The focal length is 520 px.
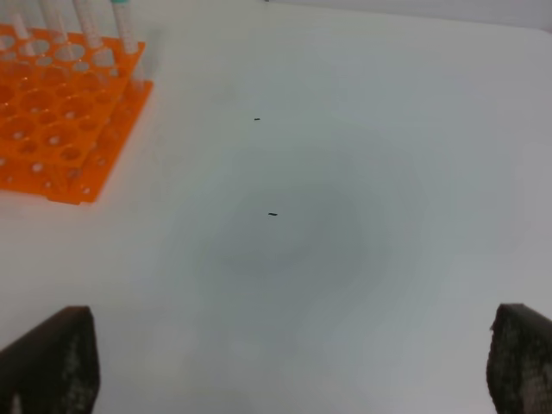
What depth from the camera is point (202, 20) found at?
66.8 cm

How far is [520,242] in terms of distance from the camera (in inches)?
18.32

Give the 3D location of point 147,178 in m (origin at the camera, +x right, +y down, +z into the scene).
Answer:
(-0.123, -0.027, 0.496)

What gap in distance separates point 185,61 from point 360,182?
26.0cm

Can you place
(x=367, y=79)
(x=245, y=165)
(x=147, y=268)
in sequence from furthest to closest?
(x=367, y=79) → (x=245, y=165) → (x=147, y=268)

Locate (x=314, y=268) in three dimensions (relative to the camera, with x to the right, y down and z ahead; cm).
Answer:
(3.1, 5.1, 43.9)

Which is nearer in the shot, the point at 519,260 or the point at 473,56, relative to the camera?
the point at 519,260

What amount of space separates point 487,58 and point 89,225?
0.496 meters

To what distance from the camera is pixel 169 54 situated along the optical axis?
0.620 m

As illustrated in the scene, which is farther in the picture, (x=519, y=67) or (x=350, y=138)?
(x=519, y=67)

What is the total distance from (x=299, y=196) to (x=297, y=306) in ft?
0.378

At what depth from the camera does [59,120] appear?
461mm

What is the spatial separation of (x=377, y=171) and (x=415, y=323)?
0.162m

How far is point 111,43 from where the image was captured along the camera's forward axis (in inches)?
20.35

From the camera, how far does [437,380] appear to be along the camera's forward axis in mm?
383

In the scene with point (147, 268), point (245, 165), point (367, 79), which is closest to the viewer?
point (147, 268)

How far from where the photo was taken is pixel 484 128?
559 mm

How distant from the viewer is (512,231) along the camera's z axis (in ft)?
1.551

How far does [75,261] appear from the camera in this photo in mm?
435

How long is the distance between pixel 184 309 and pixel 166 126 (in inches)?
8.40

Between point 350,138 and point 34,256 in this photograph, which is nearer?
point 34,256

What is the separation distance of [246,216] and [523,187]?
0.878ft

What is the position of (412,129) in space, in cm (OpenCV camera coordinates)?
(14.2, -8.2, 55.4)
